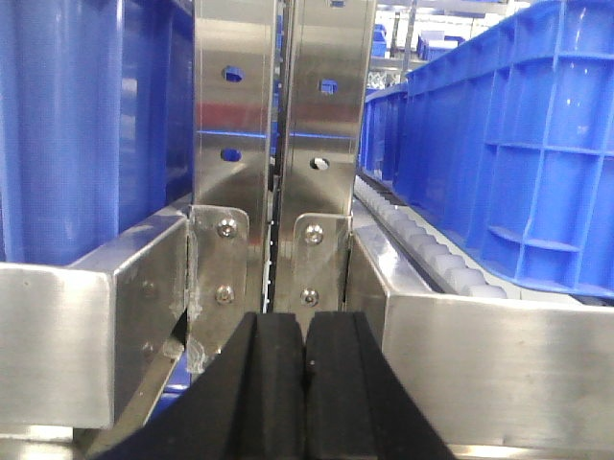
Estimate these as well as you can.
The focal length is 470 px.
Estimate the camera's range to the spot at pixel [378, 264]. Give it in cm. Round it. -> 24cm
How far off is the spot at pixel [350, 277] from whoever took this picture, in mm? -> 300mm
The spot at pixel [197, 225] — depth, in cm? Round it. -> 30cm
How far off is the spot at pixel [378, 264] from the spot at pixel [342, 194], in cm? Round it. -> 7cm
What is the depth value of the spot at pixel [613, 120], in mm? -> 244mm
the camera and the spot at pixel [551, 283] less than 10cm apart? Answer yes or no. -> No
